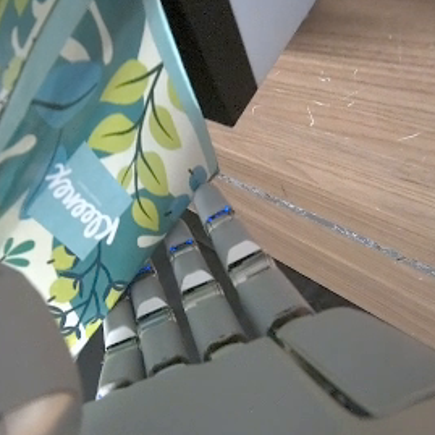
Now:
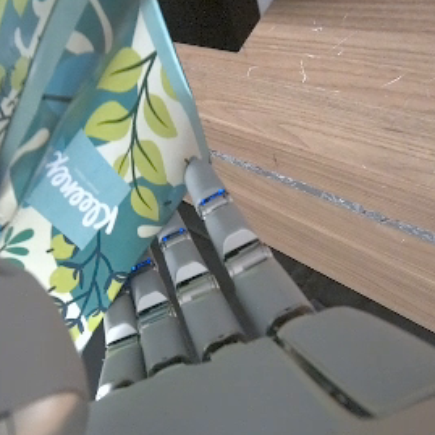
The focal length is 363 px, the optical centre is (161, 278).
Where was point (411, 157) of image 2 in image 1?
[429, 208]
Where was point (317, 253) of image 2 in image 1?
[330, 276]
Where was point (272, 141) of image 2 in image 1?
[279, 174]
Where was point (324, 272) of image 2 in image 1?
[337, 292]
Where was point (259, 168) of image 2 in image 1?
[267, 195]
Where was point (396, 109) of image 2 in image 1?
[413, 163]
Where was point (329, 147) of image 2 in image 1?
[339, 187]
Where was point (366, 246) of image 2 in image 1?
[381, 278]
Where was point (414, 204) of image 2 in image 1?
[433, 249]
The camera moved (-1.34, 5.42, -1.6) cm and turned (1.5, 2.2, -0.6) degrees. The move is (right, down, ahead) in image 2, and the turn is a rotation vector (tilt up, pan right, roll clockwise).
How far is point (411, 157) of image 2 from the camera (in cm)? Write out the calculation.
Match in image 1: (429, 208)
Lens distortion: small, but non-square pixels can throw off triangulation
Depth by eye ~ 30.8 cm
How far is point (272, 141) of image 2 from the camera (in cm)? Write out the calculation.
Match in image 1: (279, 174)
Lens distortion: small, but non-square pixels can throw off triangulation
Depth by eye ~ 42.8 cm
